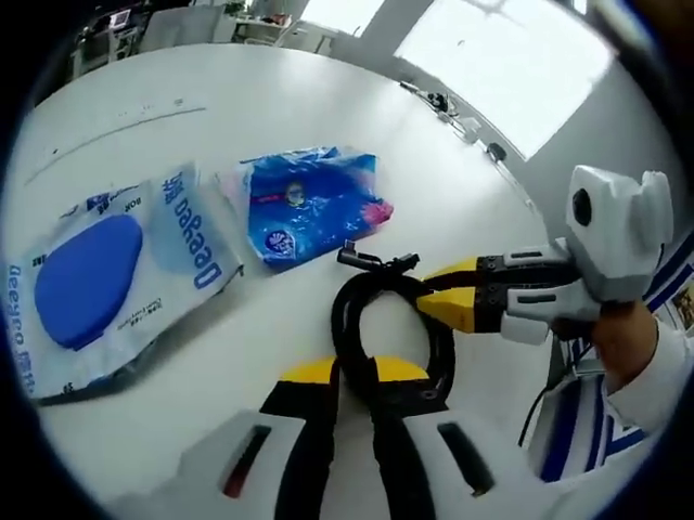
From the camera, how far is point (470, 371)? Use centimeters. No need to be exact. Point (470, 371) sits about 17 centimeters away.
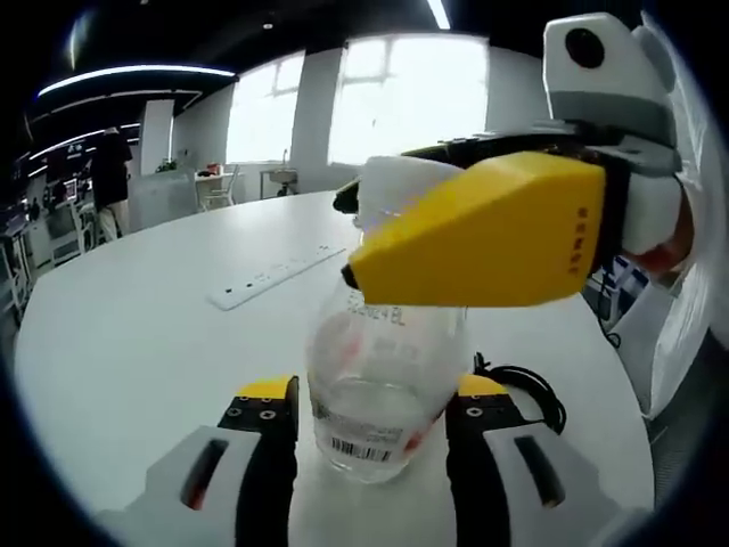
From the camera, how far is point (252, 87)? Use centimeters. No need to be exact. Point (252, 87) sits about 277 centimeters away.
